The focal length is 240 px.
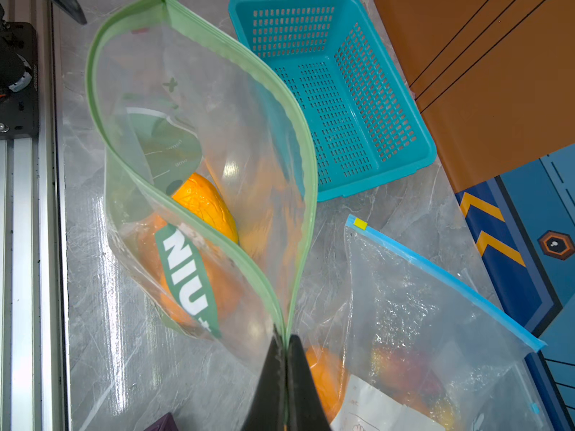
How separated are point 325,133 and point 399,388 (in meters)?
0.40

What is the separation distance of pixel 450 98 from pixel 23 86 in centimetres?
77.9

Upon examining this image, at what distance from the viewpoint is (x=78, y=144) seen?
373 mm

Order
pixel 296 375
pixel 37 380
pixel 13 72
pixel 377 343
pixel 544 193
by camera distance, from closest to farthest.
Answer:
pixel 296 375 < pixel 377 343 < pixel 37 380 < pixel 13 72 < pixel 544 193

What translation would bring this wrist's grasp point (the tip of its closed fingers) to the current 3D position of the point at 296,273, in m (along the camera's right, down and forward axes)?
(0.004, -0.027, 0.001)

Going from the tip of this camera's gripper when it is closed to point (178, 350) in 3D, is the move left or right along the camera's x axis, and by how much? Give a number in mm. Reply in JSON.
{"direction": "left", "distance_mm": 150}

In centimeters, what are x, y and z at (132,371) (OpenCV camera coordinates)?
(-20.3, 19.0, 31.9)

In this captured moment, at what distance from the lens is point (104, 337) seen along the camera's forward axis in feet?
1.05

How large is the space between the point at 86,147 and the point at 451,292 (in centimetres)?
54.0

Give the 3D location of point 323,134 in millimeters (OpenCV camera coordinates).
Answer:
(72, -151, 480)

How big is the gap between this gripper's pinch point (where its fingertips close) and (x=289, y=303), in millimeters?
18

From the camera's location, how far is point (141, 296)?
34.2cm

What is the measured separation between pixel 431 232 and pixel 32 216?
664 mm

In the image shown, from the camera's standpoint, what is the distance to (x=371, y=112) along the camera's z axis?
0.48m

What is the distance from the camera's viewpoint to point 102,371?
312mm

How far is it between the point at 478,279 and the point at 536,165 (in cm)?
21.6

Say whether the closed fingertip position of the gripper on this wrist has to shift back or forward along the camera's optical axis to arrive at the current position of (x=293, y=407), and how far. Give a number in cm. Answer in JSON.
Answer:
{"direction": "back", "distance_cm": 3.3}

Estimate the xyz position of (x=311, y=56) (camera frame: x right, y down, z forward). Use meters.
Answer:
(0.051, -0.325, 0.523)

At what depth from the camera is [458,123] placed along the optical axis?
51.8 cm

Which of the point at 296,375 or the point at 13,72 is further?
the point at 13,72

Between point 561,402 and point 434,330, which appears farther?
point 561,402

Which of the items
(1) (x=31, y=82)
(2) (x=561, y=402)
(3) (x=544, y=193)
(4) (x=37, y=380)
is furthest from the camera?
(2) (x=561, y=402)

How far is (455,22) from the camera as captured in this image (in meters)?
0.48

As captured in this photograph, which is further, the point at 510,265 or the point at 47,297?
the point at 510,265

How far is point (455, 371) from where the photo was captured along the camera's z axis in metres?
0.29

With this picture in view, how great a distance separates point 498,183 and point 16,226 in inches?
31.36

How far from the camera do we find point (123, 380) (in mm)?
314
